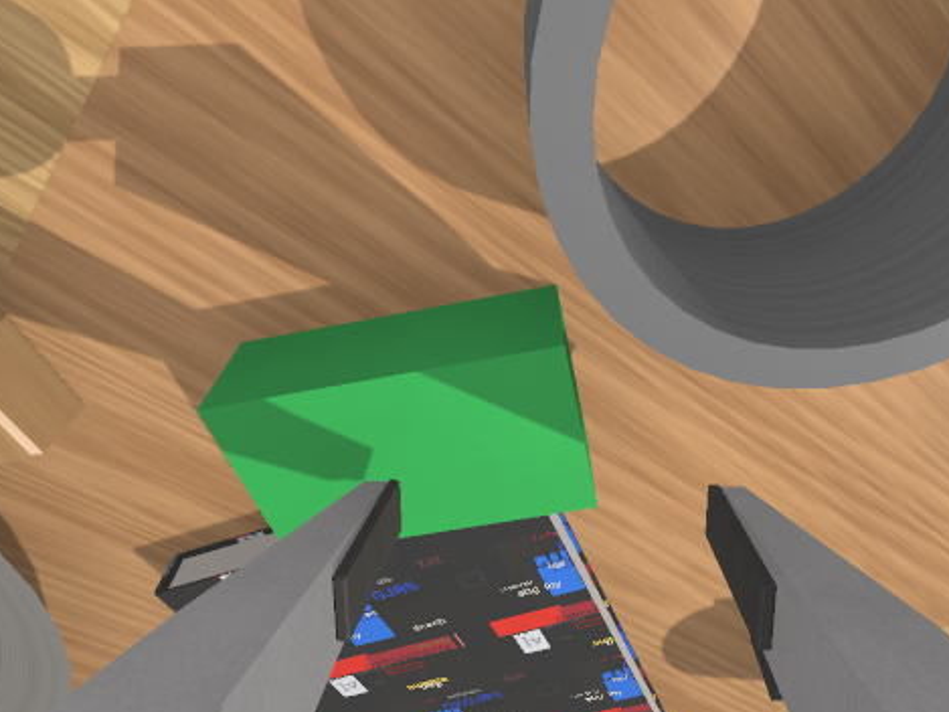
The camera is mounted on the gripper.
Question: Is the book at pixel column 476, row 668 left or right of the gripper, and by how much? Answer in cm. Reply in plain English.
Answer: Measured left/right from the fingertips, the book at pixel column 476, row 668 sits 2.5 cm to the left.

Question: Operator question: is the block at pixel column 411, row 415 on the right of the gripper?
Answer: nope

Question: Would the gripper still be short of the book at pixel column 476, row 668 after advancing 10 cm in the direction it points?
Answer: nope

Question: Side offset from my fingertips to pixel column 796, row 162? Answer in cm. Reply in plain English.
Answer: Measured left/right from the fingertips, pixel column 796, row 162 sits 5.1 cm to the right.

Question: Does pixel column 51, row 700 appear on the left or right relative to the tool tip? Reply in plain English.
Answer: For alignment with pixel column 51, row 700, the direction of travel is left.

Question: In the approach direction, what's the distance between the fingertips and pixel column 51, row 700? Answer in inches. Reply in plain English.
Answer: The remaining forward travel before the fingers are even with pixel column 51, row 700 is 1.8 in.

